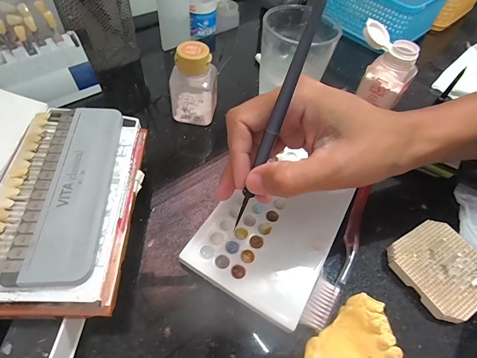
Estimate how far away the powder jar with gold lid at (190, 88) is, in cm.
28.7
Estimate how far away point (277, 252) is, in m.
0.231
